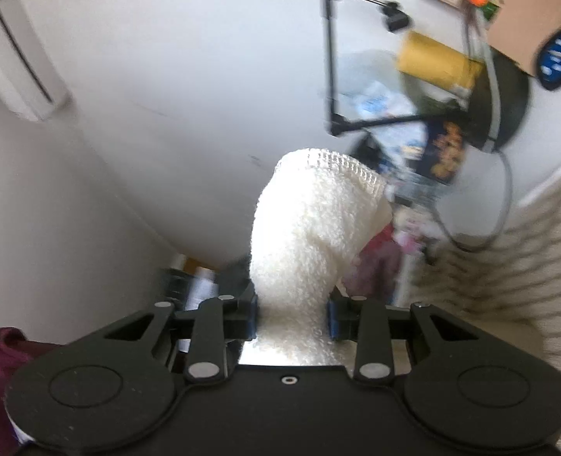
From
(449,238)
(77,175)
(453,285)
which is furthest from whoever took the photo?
(77,175)

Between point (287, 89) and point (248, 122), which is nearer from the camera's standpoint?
point (287, 89)

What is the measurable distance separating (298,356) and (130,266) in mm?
2823

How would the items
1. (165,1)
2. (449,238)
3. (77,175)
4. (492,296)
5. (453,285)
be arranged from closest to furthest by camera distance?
(492,296) → (453,285) → (449,238) → (165,1) → (77,175)

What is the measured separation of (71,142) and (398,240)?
1.828 m

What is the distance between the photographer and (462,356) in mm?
55

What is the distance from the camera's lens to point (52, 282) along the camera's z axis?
5.523ft

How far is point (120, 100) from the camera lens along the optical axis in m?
0.927

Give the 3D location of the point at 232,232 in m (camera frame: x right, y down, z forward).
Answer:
(-0.314, 0.032, 1.886)

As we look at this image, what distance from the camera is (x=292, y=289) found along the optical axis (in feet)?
0.360

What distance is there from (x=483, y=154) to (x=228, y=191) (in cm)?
114.6

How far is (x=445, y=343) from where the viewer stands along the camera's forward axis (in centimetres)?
6.1

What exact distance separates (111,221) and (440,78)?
2.446m

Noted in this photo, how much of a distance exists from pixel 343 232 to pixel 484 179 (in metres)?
0.358

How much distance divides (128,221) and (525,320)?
2.645 m

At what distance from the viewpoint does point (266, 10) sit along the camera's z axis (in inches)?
18.60

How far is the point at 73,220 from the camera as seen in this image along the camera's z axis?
1754 mm

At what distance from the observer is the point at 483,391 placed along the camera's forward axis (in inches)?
1.65

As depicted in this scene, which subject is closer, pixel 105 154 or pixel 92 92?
pixel 92 92

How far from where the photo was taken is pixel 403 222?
458mm

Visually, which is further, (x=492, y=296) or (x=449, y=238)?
(x=449, y=238)

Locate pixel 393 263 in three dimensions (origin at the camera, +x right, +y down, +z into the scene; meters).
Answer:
(0.264, 0.085, 0.638)

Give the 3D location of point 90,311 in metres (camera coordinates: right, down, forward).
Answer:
(-1.726, 0.764, 2.129)
